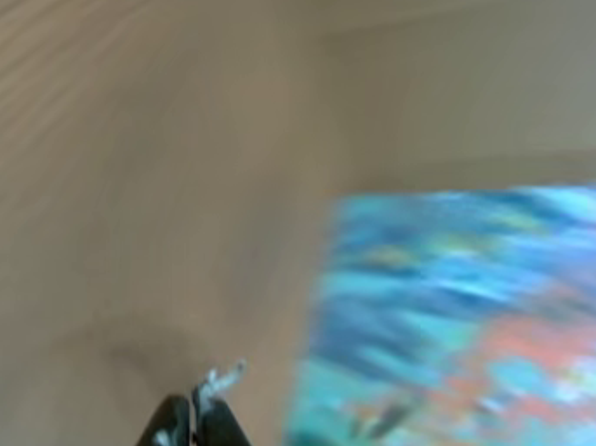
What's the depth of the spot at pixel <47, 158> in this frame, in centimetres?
Looks like 24.0 cm.
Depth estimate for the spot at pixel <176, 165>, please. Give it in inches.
13.6 in or so.
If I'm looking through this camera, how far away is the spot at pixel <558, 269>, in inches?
It's about 31.0 in away.
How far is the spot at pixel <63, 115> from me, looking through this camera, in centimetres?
It's about 25.2 cm away.
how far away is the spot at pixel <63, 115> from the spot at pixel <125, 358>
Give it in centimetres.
About 13.0 cm apart.
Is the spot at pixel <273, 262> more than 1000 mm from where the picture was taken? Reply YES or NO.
NO
